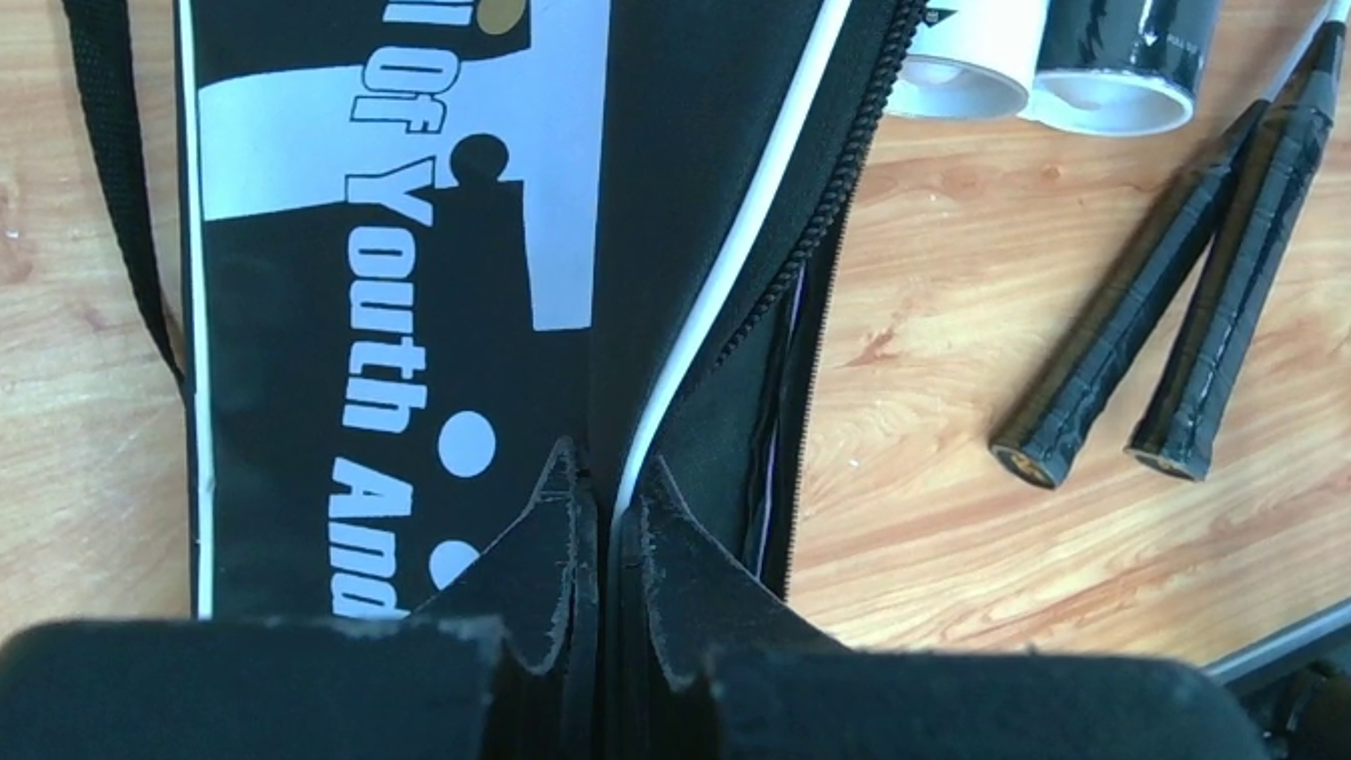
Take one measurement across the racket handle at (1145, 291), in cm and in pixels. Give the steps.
Physical size ≈ 2.6 cm
Edge pixels: (1112, 269), (1167, 305)
Size in the image = √((1167 - 1112)² + (305 - 269)²) = 66 px
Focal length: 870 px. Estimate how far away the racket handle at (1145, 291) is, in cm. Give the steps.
Distance = focal length · physical size / size in the image = 870 · 2.6 / 66 = 34.3 cm
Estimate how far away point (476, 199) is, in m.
0.18
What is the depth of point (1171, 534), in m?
0.42
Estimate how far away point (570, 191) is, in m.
0.17
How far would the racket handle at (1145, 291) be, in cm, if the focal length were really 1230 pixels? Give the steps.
Distance = focal length · physical size / size in the image = 1230 · 2.6 / 66 = 48.5 cm
